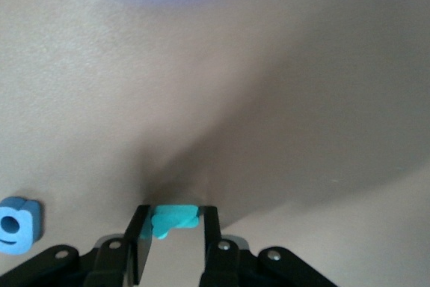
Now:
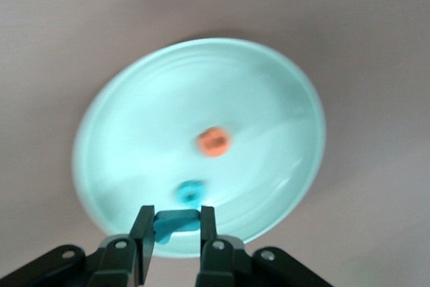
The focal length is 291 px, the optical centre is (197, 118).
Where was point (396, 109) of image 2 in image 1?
out of view
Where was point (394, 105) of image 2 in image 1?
out of view
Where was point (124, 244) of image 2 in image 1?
on the gripper
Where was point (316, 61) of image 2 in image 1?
out of view
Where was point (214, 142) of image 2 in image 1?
out of view
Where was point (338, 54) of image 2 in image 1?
out of view
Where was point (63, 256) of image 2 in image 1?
on the gripper
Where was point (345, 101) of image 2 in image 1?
out of view
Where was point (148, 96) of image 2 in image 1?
out of view
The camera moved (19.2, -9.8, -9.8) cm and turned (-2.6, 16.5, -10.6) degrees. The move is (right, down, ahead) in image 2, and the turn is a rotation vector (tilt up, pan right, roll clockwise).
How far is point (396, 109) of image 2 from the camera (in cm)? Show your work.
Same point in image 1: out of view, so can't triangulate
Depth by eye ≈ 27.8 cm
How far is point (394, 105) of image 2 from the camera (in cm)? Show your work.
Same point in image 1: out of view, so can't triangulate
Depth by eye ≈ 27.5 cm
